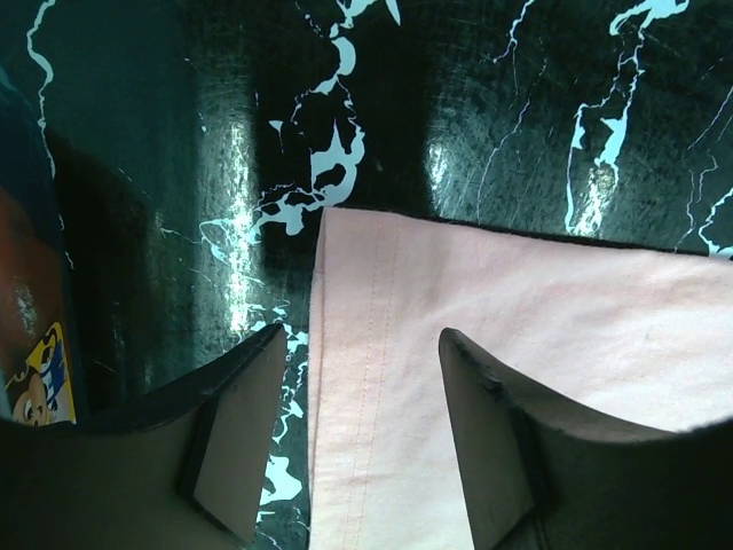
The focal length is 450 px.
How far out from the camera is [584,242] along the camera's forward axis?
0.162 m

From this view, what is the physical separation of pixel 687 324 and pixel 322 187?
0.157m

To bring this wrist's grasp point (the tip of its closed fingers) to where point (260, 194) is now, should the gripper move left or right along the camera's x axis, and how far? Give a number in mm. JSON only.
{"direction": "left", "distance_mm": 34}

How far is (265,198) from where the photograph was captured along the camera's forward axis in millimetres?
148

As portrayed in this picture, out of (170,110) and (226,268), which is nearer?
(170,110)

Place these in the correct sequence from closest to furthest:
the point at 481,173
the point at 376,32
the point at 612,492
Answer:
1. the point at 612,492
2. the point at 376,32
3. the point at 481,173

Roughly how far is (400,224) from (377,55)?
0.052 meters

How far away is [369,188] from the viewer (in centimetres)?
14.8

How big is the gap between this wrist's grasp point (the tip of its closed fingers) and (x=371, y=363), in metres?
0.034

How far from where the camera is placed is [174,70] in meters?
0.129

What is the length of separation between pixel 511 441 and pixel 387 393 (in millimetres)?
111

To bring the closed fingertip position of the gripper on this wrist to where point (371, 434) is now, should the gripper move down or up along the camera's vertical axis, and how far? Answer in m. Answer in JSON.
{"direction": "down", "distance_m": 0.050}

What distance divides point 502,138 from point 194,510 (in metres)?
0.130

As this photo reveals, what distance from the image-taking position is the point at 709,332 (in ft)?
0.601

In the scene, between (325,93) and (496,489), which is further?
(325,93)

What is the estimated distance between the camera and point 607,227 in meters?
0.159

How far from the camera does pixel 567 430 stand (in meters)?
0.066

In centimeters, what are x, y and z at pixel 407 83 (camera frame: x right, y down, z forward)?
(1.2, -5.9, 13.4)

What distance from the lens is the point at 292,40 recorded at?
0.127 metres

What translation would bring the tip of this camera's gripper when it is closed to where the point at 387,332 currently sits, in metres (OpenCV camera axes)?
(0.009, 0.002, 0.024)

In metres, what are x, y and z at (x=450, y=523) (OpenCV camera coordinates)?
(0.043, 0.126, 0.229)

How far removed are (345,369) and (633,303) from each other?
0.117 m

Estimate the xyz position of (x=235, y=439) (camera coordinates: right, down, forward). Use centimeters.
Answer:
(-2.8, 3.4, 9.4)

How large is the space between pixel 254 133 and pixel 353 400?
0.112 m

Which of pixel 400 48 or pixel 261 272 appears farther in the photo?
pixel 261 272

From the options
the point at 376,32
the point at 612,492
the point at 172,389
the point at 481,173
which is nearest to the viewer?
the point at 612,492

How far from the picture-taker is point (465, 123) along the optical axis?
0.140 meters
